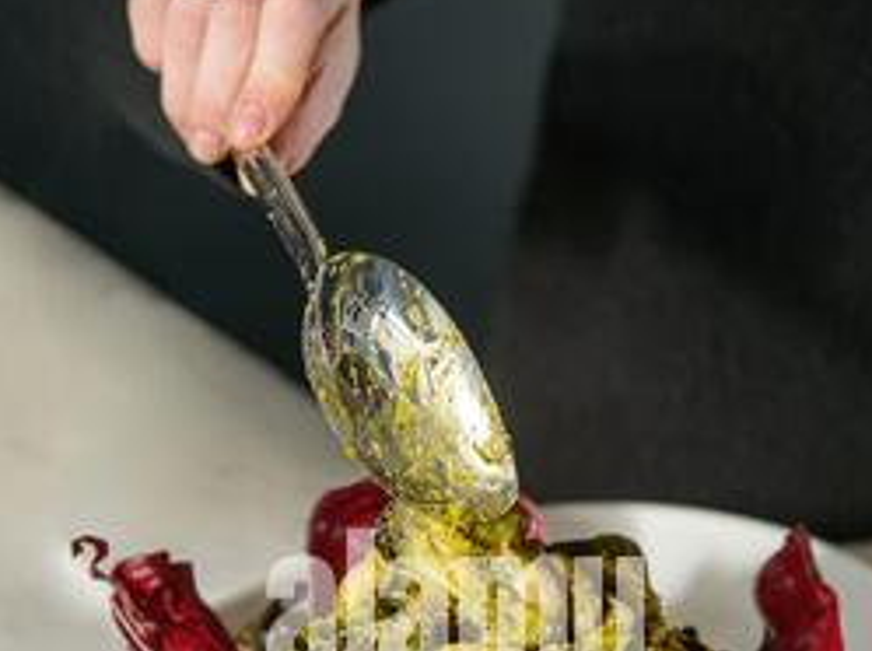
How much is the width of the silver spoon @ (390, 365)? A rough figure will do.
I'd estimate 5 centimeters.
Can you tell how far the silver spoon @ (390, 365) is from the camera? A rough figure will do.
Approximately 95 centimeters.
